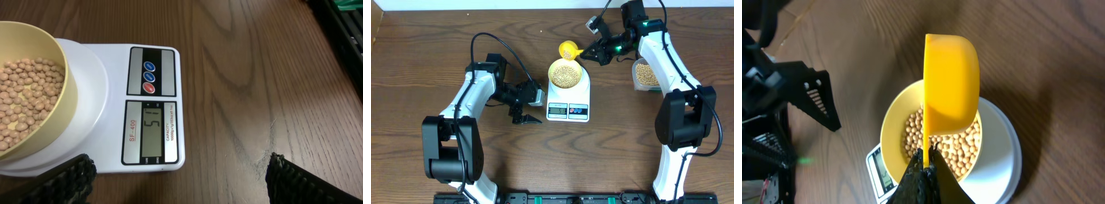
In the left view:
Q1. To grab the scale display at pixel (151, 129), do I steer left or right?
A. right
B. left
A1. B. left

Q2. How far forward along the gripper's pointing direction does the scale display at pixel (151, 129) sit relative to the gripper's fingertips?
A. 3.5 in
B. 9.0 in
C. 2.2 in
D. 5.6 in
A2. A. 3.5 in

